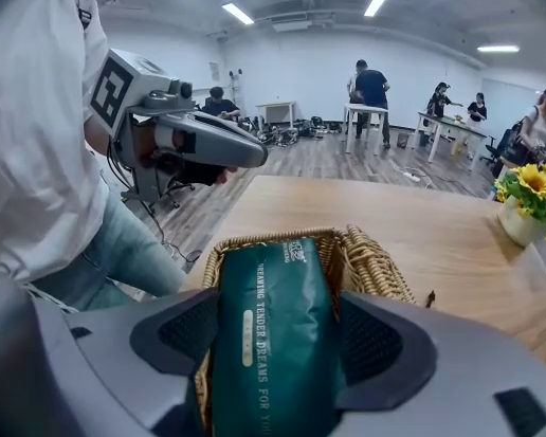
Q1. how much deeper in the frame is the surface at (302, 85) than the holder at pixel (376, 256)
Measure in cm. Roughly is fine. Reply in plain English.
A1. Along the optical axis, the surface at (302, 85) is offset behind the holder at pixel (376, 256) by 349 cm.

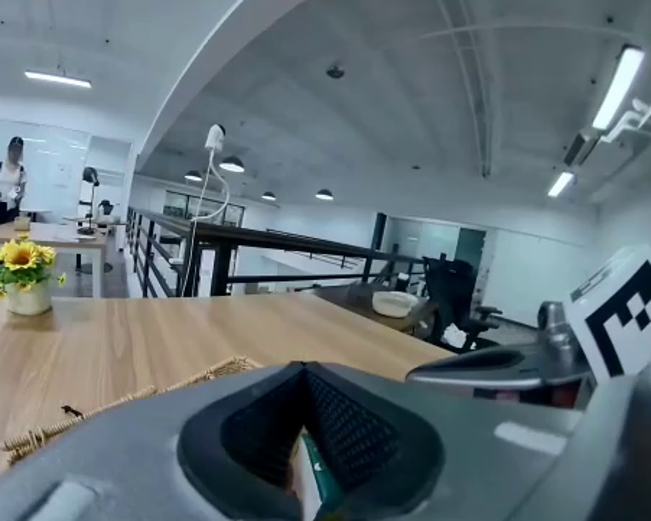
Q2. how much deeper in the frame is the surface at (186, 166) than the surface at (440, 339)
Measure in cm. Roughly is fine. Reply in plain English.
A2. Along the optical axis, the surface at (186, 166) is offset behind the surface at (440, 339) by 355 cm.

